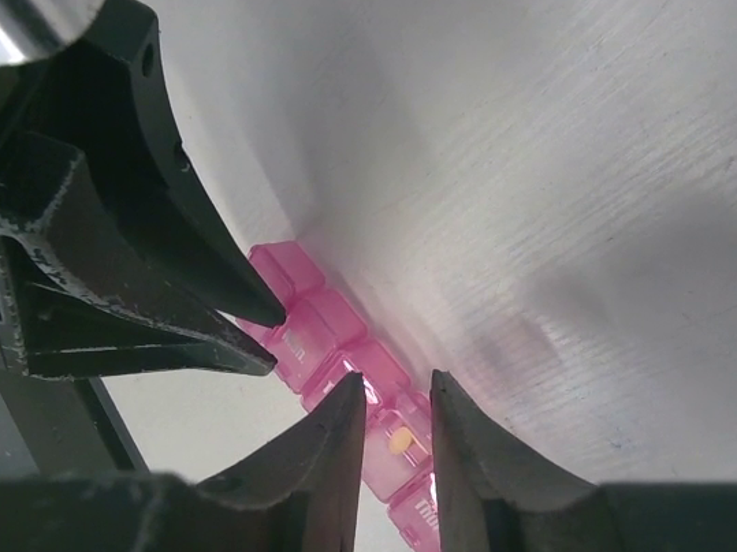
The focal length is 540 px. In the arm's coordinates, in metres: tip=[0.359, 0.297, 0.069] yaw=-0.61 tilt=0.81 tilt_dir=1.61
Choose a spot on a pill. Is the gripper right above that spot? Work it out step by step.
Pill: at (398, 446)
Going straight down, the gripper lands at: (483, 332)
Gap right in the picture: about -0.028 m
Gap up in the picture: about -0.047 m
Picture right, in the arm's axes = (cos(yaw), sin(yaw)) = (cos(-0.61), sin(-0.61)) = (0.820, -0.573)
Picture up, in the arm's axes = (-sin(yaw), cos(yaw)) = (0.573, 0.820)
Move = gap right * picture right + gap up * picture up = -0.028 * (0.820, -0.573) + (-0.047) * (0.573, 0.820) = (-0.050, -0.022) m
Target = tip + move = (0.359, 0.297) + (-0.050, -0.022) = (0.309, 0.275) m
Distance to move = sqrt((-0.050)^2 + (-0.022)^2) = 0.055 m
Lined up (within 0.02 m)? 0.055 >= 0.02, so no
